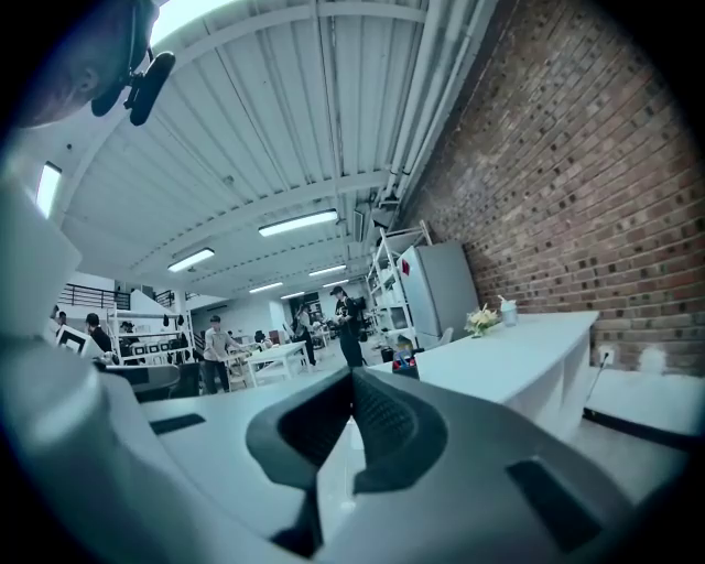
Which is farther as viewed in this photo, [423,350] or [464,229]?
[464,229]

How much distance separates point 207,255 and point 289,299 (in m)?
2.691

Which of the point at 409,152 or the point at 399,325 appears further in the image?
the point at 399,325

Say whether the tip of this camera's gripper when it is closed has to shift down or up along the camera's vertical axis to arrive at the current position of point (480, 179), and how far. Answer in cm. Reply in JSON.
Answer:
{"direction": "up", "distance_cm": 95.1}

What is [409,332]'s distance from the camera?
2054 mm

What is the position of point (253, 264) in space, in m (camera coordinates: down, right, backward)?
(-0.529, -2.679, -4.077)

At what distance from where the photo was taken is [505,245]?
1037 mm

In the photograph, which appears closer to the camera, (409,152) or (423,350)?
(423,350)

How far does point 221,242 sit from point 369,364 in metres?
3.826

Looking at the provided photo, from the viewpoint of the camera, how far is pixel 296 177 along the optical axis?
1979 millimetres

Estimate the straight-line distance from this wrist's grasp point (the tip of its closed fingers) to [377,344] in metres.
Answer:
4.096

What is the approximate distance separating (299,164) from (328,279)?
11.126 ft

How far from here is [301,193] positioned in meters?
2.146

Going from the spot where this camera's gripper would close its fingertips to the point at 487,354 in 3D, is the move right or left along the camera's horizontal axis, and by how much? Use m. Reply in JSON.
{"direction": "right", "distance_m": 0.627}

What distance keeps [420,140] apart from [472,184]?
702 millimetres

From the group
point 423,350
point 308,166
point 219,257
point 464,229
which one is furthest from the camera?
point 219,257

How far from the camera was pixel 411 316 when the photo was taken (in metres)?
1.854

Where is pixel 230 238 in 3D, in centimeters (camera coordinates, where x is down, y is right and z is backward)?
(-90.5, -240.2, -276.8)

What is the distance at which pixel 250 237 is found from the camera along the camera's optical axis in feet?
9.749

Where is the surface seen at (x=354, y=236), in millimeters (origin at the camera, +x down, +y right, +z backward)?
(-1223, 25, -4102)

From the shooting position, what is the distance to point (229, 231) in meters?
2.567

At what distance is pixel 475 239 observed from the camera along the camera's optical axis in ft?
4.450

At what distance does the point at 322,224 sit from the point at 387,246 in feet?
6.118

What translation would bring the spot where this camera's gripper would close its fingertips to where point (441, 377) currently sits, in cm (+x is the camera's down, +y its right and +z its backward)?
(33.0, 37.0, -48.0)

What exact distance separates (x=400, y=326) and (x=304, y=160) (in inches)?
108.87

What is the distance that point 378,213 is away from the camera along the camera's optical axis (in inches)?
108.10

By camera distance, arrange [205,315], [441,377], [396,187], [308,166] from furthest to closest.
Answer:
[205,315] → [396,187] → [308,166] → [441,377]
